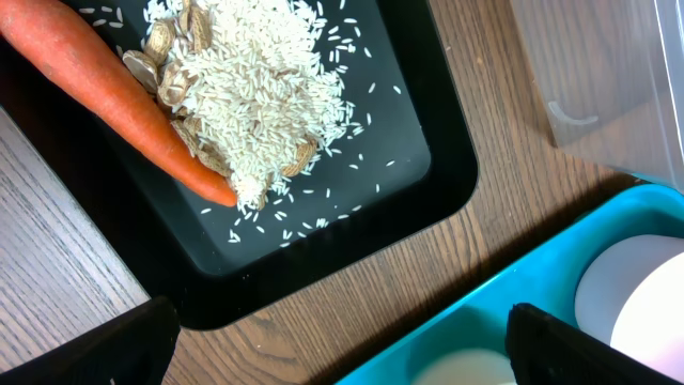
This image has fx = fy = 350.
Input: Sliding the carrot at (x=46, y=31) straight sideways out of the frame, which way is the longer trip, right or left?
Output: Right.
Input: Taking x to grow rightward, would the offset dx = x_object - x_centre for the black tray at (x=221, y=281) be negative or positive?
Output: Negative.
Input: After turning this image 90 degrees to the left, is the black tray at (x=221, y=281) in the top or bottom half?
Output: Bottom.
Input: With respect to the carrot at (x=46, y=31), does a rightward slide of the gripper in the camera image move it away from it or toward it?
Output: Away from it.
